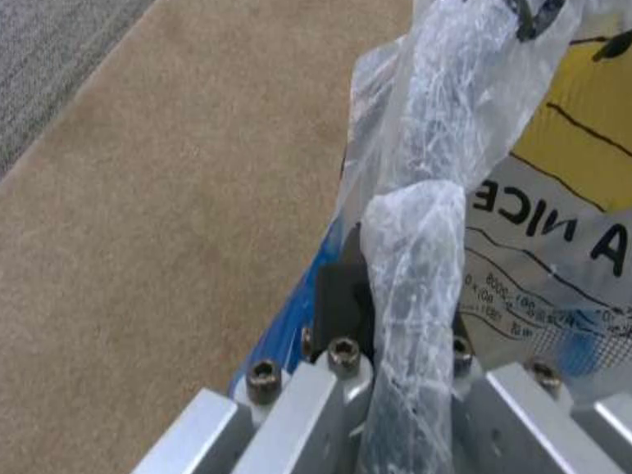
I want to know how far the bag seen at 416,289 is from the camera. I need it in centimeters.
The camera is 9.2cm from the bag seen at 416,289.
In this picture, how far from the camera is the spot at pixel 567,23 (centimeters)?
Estimated at 9.4cm.
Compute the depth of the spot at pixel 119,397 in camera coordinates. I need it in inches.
I'd say 14.7in.
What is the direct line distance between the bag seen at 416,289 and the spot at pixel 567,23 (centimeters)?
They're about 6.1cm apart.
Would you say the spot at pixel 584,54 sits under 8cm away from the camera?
no
